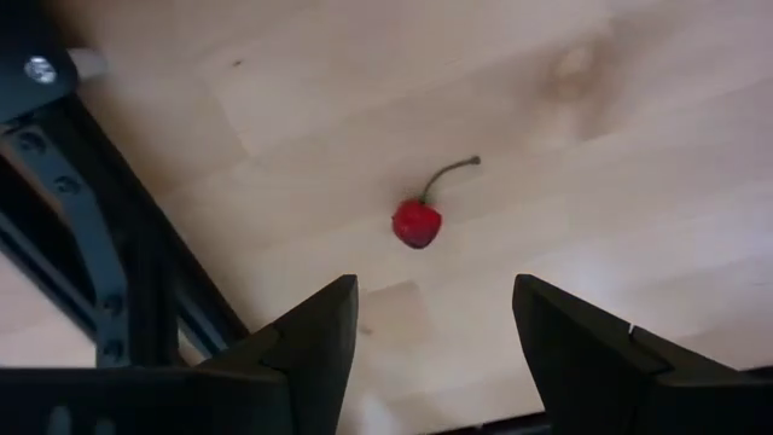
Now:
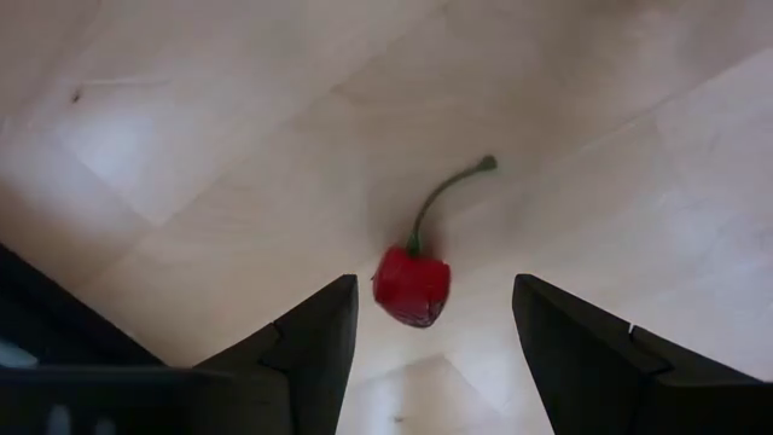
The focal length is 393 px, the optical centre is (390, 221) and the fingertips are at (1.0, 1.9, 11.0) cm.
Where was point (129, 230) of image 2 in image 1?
[229, 156]
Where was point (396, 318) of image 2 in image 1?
[404, 241]
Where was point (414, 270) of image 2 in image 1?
[420, 214]
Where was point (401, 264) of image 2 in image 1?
[413, 210]
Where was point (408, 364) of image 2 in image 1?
[389, 286]
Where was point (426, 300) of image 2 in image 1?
[427, 231]
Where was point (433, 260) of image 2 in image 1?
[433, 210]
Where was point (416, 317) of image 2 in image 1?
[417, 240]
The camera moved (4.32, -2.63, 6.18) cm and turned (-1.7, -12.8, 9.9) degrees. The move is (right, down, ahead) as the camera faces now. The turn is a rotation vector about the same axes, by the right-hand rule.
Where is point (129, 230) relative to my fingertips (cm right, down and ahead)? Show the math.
Match in image 1: (229, 156)
Lens distortion: small
Without the rotation = (229, 156) rotated by (1.7, 12.8, -9.9) degrees = (315, 168)
Shift in x = 315 - 129 = 186 px
Pixels from centre = 315 - 390 = -75 px
Depth = (focal length · move right - pixels from centre · move ahead) / shift = (393 · 4.32 - (-75) · 6.18) / 186 = (1697.76 - (-463.5)) / 186 = 2161.26 / 186 = 11.6 cm
Right of the camera = (x - centre x) · depth / focal length = (129 - 390) · 11.6 / 393 = -7.7 cm
Down from the camera = (y - centre y) · depth / focal length = (230 - 221) · 11.6 / 393 = 0.3 cm
From the fingertips = (right, down, depth) - fingertips = (-7.7, 0.3, 11.6) - (1.0, 1.9, 11.0) = (-8.7, -1.6, 0.6) cm
Between the fingers? no
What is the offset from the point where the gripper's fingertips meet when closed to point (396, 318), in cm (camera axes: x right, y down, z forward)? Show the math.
Match in image 1: (404, 241)
Lens distortion: small
Without the rotation = (404, 241) rotated by (1.7, 12.8, -9.9) degrees = (496, 219)
Shift in x = 496 - 396 = 100 px
Pixels from centre = 496 - 390 = 106 px
Depth = (focal length · move right - pixels from centre · move ahead) / shift = (393 · 4.32 - 106 · 6.18) / 100 = (1697.76 - 655.08) / 100 = 1042.68 / 100 = 10.4 cm
Right of the camera = (x - centre x) · depth / focal length = (396 - 390) · 10.4 / 393 = 0.2 cm
Down from the camera = (y - centre y) · depth / focal length = (318 - 221) · 10.4 / 393 = 2.6 cm
From the fingertips = (right, down, depth) - fingertips = (0.2, 2.6, 10.4) - (1.0, 1.9, 11.0) = (-0.8, 0.7, -0.6) cm
Between the fingers? yes
